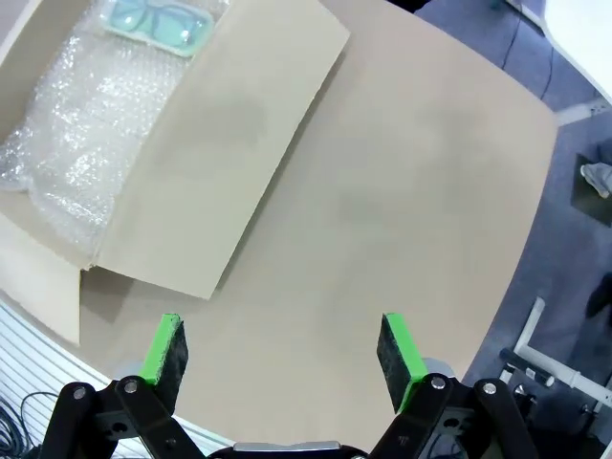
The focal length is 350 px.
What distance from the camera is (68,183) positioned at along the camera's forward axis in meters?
0.349

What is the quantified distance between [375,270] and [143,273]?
0.809ft

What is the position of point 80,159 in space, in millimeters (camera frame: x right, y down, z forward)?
(-273, -93, 349)

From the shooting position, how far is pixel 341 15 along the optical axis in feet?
1.224

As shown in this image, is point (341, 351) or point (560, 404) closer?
point (341, 351)

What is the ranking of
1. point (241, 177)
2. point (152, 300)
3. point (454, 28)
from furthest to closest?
point (454, 28) > point (152, 300) > point (241, 177)

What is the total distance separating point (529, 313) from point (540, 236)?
0.358 meters

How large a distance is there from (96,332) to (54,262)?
14.5cm

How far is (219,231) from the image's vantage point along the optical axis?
0.335 metres

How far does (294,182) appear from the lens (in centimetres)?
37.6

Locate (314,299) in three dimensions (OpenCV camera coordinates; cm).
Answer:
(0.8, 7.1, 38.3)

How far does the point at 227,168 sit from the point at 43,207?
227mm

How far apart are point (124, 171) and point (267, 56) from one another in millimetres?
203

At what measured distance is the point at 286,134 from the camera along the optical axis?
344 millimetres

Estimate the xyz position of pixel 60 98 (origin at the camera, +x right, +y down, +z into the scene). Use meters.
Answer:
(-0.319, -0.178, 0.343)

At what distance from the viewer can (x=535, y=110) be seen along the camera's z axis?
0.397 metres

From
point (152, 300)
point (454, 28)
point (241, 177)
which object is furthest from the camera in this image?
point (454, 28)

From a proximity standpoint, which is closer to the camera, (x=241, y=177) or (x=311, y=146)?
(x=241, y=177)

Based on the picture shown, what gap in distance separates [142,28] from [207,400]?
0.457 meters

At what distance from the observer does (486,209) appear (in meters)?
0.394

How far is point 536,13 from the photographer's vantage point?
4.298 ft

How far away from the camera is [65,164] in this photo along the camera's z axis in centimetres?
34.8
